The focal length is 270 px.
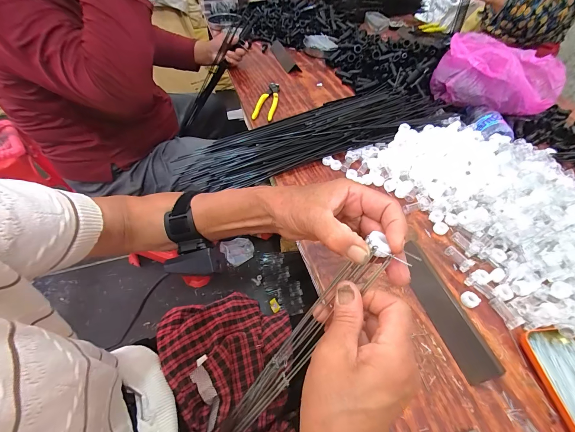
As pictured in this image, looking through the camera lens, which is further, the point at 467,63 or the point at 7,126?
the point at 7,126

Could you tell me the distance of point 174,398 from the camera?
400 mm

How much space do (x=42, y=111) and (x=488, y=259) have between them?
2.943 feet

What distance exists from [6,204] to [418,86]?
810 mm

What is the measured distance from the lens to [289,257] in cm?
112.7

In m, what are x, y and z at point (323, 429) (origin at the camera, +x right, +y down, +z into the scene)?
(0.022, 0.131, 0.166)

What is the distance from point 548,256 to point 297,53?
875mm

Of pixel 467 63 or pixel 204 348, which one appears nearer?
pixel 204 348

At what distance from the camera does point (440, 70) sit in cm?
68.8

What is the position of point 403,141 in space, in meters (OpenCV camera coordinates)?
(0.242, -0.156, 0.566)

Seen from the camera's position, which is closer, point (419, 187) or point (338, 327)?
point (338, 327)

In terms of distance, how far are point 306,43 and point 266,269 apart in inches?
33.60

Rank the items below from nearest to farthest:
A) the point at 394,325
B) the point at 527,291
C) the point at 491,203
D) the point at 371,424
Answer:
the point at 371,424 → the point at 394,325 → the point at 527,291 → the point at 491,203

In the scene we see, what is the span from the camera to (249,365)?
0.451 m

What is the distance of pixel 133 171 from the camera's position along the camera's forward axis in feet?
2.377

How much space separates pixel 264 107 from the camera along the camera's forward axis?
71.9 centimetres

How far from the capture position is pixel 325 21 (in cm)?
95.8

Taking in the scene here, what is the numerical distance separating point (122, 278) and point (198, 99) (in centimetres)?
82.8

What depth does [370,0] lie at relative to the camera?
1.145m

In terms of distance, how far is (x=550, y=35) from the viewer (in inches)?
40.75

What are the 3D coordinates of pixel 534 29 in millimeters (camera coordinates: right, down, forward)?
(829, -626, 910)

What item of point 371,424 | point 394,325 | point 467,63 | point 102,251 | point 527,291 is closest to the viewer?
point 371,424

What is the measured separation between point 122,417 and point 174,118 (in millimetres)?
746
